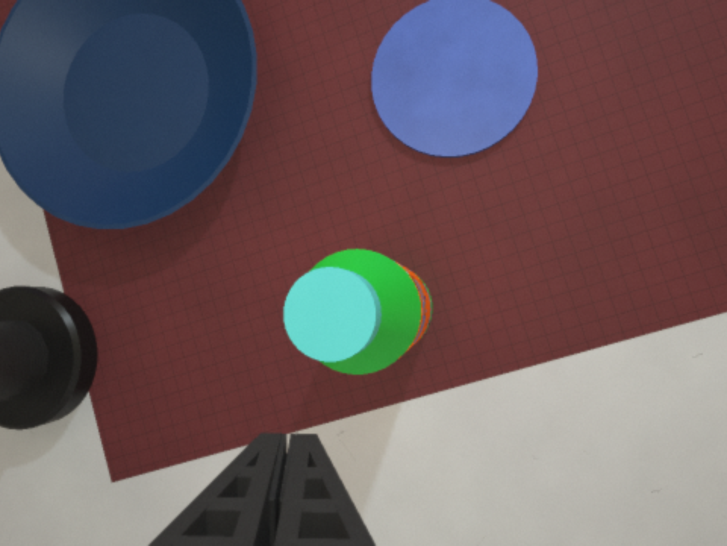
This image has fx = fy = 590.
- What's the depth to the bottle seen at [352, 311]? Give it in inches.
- It's 7.3 in away.
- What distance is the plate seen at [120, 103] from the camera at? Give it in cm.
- The camera is 37.4 cm from the plate seen at [120, 103].
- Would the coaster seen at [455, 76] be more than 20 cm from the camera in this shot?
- Yes.
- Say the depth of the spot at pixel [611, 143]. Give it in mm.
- About 328 mm from the camera.
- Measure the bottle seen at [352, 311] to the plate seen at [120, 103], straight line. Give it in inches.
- Roughly 10.6 in in a straight line.
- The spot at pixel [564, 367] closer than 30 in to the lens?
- Yes.
